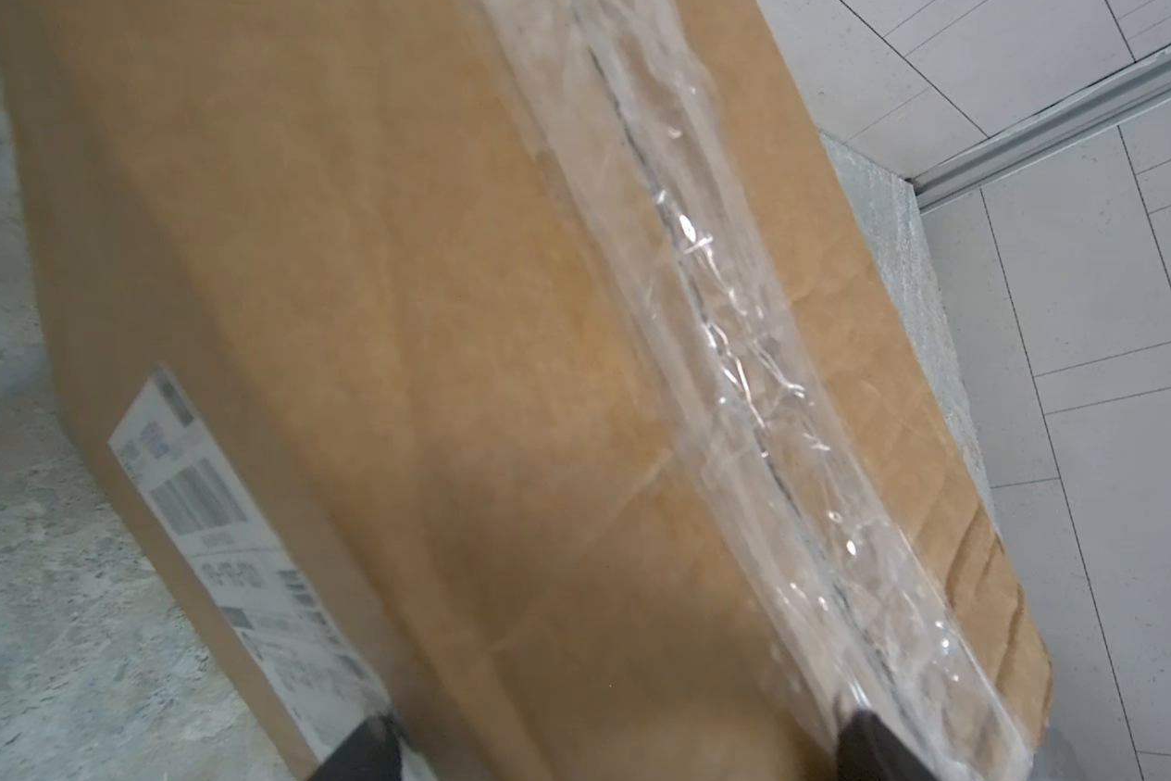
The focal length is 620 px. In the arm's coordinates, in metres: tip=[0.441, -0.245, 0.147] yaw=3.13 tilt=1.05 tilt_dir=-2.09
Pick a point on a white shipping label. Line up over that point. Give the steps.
White shipping label: at (346, 695)
Going straight down, the gripper lands at: (611, 750)
Error right in the picture ~ -0.032 m
Error up in the picture ~ 0.008 m
Picture right, in the arm's axes = (cos(yaw), sin(yaw)) = (cos(3.13), sin(3.13)) = (-1.000, 0.012)
Picture up, in the arm's axes = (-sin(yaw), cos(yaw)) = (-0.012, -1.000)
Move = error right * picture right + error up * picture up = -0.032 * (-1.000, 0.012) + 0.008 * (-0.012, -1.000) = (0.032, -0.008) m
New position = tip + move = (0.441, -0.245) + (0.032, -0.008) = (0.473, -0.253) m
Distance to move = sqrt(0.032**2 + (-0.008)**2) = 0.033 m
Lined up already (within 0.02 m)? 0.033 >= 0.02, so no
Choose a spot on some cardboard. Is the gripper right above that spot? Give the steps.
Cardboard: at (304, 228)
Going straight down, the gripper lands at: (611, 750)
Error right in the picture ~ -0.058 m
Error up in the picture ~ 0.054 m
Picture right, in the arm's axes = (cos(yaw), sin(yaw)) = (cos(3.13), sin(3.13)) = (-1.000, 0.012)
Picture up, in the arm's axes = (-sin(yaw), cos(yaw)) = (-0.012, -1.000)
Move = error right * picture right + error up * picture up = -0.058 * (-1.000, 0.012) + 0.054 * (-0.012, -1.000) = (0.057, -0.055) m
New position = tip + move = (0.441, -0.245) + (0.057, -0.055) = (0.498, -0.300) m
Distance to move = sqrt(0.057**2 + (-0.055)**2) = 0.079 m
Lined up (within 0.02 m)? 0.079 >= 0.02, so no
